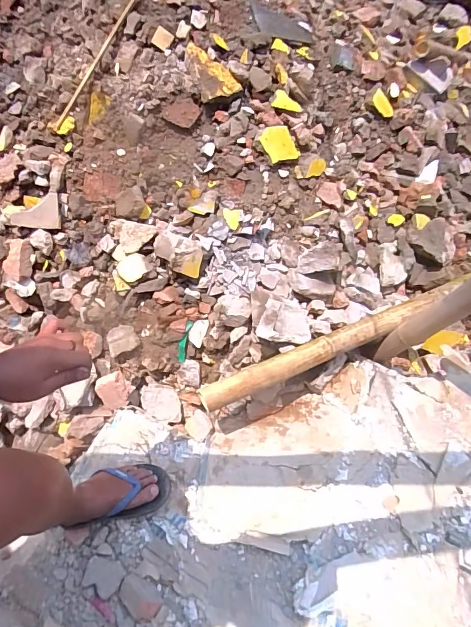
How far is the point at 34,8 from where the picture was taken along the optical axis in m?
1.091

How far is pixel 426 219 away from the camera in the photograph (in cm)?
120.9

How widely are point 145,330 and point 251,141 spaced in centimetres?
61.4

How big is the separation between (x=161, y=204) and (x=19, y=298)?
0.499 metres

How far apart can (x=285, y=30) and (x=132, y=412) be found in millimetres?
1202

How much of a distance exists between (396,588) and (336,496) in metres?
0.193

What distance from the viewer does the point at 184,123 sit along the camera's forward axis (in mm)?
1088

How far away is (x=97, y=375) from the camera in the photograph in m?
1.075

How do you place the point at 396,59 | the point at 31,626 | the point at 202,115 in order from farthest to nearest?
the point at 396,59 → the point at 202,115 → the point at 31,626

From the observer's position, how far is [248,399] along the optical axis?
1.149 m

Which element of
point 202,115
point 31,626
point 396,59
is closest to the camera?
point 31,626

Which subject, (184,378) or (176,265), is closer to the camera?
(176,265)

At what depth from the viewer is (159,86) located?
41.76 inches

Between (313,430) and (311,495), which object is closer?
(311,495)

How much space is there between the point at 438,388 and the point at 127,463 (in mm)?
802

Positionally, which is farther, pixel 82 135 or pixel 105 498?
pixel 82 135

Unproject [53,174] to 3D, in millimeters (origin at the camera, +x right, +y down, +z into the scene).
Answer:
(-515, -393, 1062)

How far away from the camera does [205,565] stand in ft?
2.904

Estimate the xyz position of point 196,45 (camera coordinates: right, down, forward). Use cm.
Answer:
(-11.1, -75.3, 105.8)

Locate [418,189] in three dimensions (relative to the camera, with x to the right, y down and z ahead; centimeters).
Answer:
(54.5, -37.7, 119.8)

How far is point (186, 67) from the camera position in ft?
3.446

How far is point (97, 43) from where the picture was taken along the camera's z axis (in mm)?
1062

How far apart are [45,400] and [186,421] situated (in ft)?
1.268
